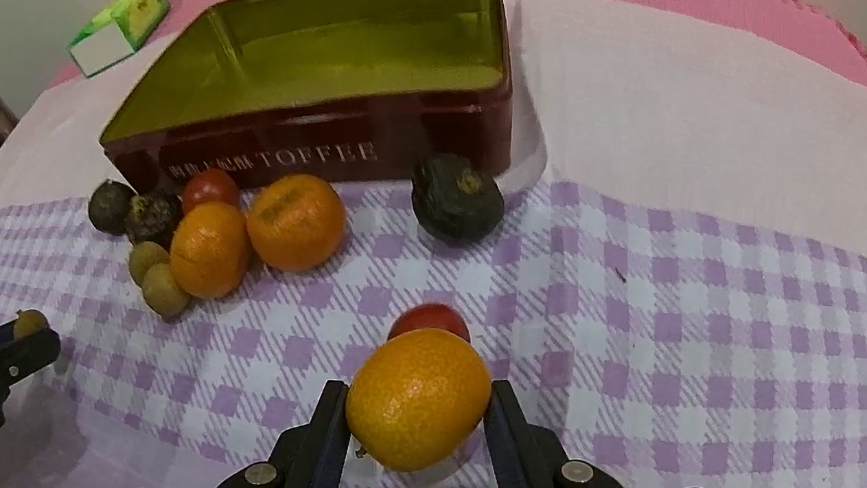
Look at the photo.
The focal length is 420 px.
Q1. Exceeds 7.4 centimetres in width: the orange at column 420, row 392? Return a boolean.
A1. False

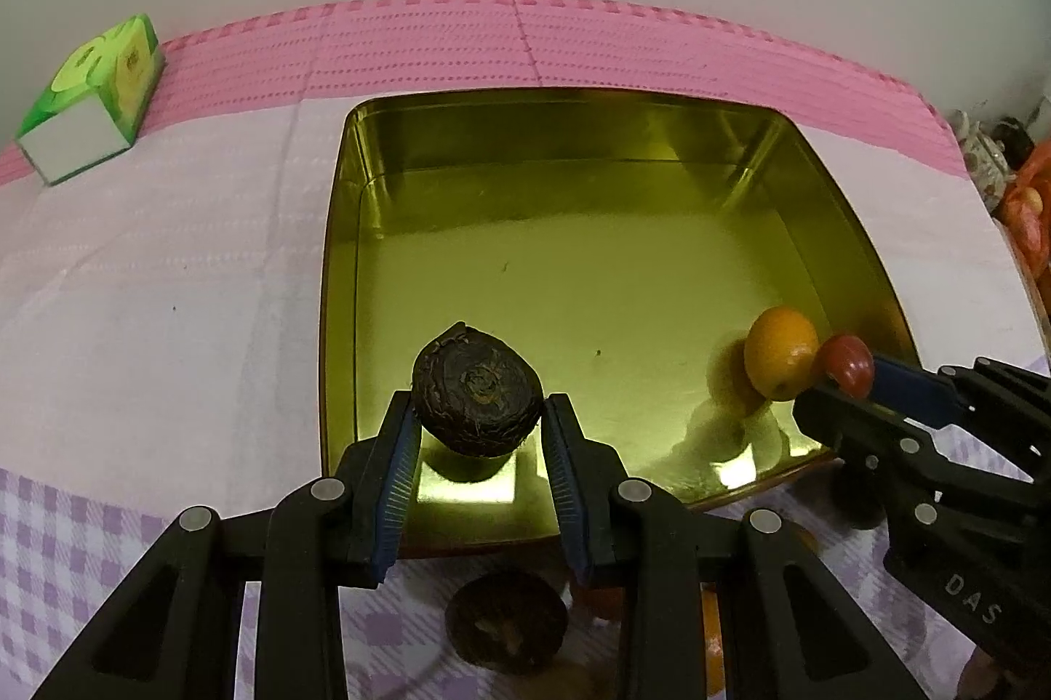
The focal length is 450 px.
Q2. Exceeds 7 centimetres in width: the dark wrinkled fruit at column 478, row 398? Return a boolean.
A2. False

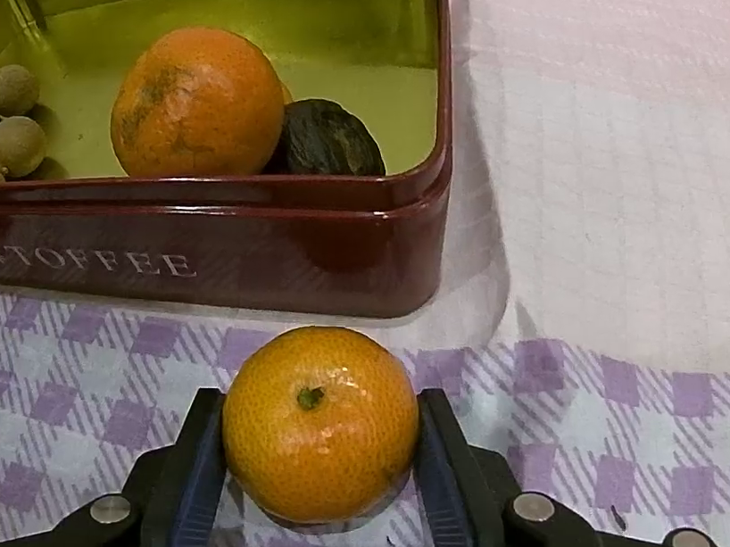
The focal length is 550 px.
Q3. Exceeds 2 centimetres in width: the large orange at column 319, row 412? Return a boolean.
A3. True

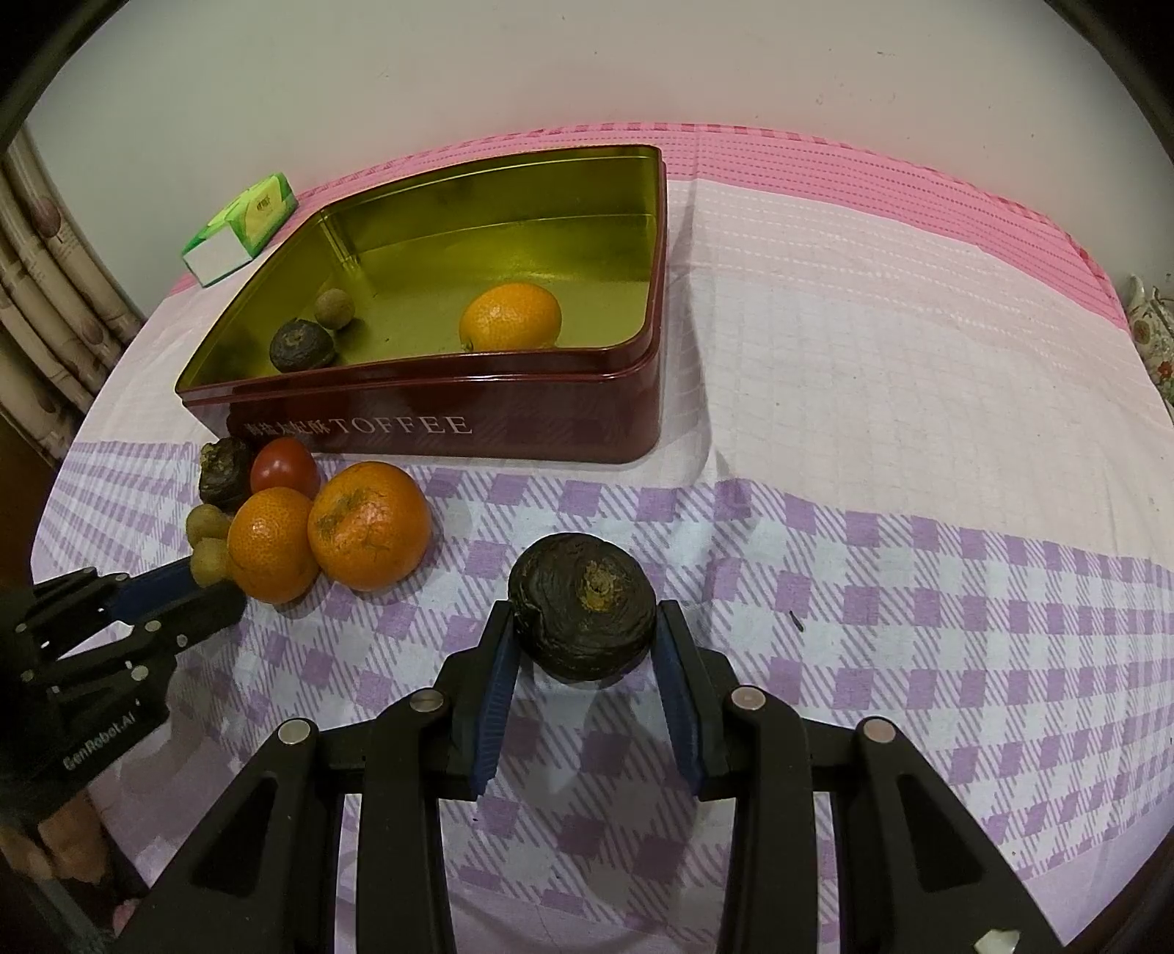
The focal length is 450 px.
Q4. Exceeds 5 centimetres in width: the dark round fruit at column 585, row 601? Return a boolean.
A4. False

